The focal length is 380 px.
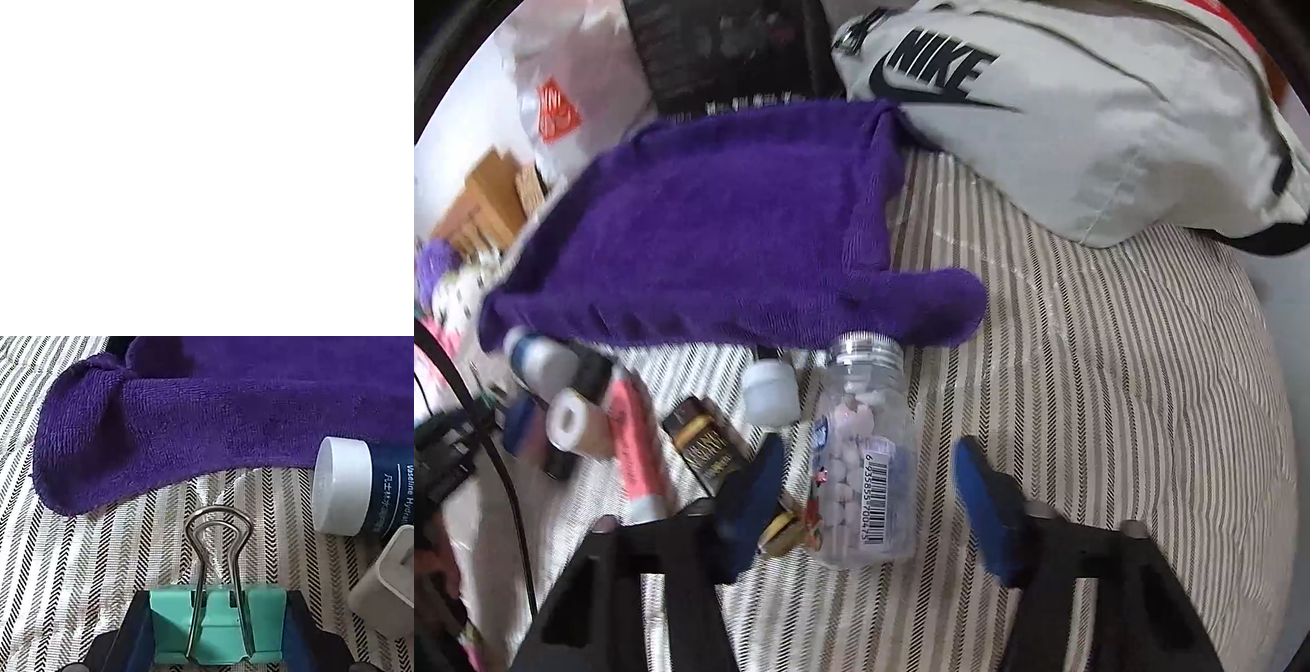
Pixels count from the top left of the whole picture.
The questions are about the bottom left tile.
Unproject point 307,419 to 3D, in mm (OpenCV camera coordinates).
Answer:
(39, -32, 139)

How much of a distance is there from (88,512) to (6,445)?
0.239 feet

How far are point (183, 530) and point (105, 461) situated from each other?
0.132 feet

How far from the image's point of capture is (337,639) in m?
0.087

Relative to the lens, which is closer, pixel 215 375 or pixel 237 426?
pixel 237 426

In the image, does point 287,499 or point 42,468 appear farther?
point 287,499

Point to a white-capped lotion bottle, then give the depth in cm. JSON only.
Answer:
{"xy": [407, 495], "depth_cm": 11.4}

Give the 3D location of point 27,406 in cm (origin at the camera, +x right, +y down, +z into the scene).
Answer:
(-10.2, -5.5, 19.0)

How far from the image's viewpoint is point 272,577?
0.132 m

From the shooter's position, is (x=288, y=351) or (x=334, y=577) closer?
(x=334, y=577)

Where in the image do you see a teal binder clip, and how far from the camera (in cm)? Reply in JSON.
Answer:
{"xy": [217, 626], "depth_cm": 11.3}

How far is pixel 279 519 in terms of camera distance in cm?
14.6

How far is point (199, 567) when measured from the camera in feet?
0.442

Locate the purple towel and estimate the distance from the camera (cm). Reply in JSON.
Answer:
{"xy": [321, 357], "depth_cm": 19.8}

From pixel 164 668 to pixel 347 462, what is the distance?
0.091m

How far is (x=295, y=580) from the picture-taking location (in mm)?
131

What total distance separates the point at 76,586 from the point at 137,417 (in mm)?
67

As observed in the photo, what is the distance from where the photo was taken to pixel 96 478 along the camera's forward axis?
0.461 feet

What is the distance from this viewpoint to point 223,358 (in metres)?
0.198

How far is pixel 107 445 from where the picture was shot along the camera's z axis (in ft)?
0.452

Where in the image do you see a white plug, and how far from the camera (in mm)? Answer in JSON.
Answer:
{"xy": [404, 584], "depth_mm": 101}
